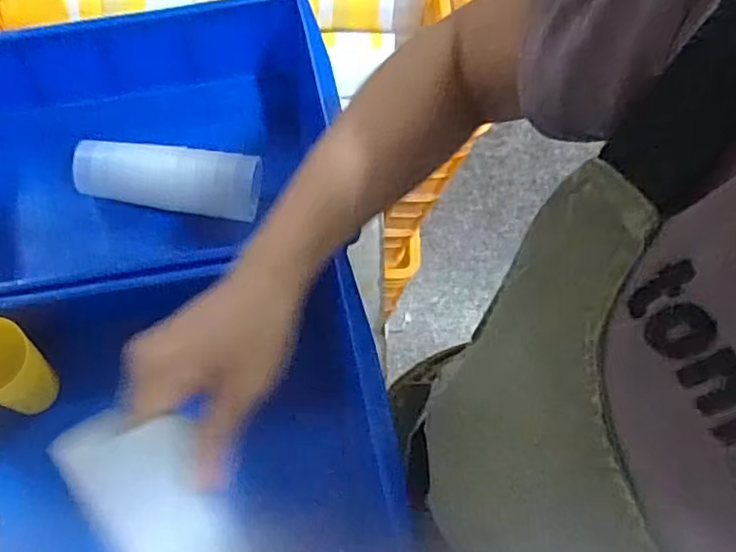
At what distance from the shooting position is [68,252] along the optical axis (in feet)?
1.90

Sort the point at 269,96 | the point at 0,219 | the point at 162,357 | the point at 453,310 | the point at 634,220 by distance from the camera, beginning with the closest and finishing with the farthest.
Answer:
the point at 634,220 < the point at 162,357 < the point at 0,219 < the point at 269,96 < the point at 453,310

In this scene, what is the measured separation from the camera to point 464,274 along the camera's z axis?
1.48m

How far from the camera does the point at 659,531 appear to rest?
9.07 inches

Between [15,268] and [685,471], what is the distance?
0.55 m

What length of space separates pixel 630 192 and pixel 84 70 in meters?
0.57

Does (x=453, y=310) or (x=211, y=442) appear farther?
(x=453, y=310)

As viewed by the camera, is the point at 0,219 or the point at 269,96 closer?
the point at 0,219

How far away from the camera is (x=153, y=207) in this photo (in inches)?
23.72

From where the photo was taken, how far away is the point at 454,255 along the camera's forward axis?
1.50 m

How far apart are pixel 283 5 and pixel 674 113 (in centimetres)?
48.8

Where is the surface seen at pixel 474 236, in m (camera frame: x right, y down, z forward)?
(0.226, -0.082, 1.521)

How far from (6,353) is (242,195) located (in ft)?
0.86

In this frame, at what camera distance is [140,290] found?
48.4 cm

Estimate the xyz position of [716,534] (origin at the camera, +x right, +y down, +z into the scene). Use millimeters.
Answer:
(109, 85, 220)

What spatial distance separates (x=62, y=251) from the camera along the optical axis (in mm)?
576

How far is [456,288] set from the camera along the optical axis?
1.46m

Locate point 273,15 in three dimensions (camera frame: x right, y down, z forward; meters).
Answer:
(-0.100, -0.254, 0.639)

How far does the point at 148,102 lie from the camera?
0.67 meters

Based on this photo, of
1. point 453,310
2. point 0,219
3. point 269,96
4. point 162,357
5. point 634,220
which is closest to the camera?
point 634,220

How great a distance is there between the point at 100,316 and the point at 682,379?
1.354 ft

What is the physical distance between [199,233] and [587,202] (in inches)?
16.60

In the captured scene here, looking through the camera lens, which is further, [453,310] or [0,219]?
[453,310]
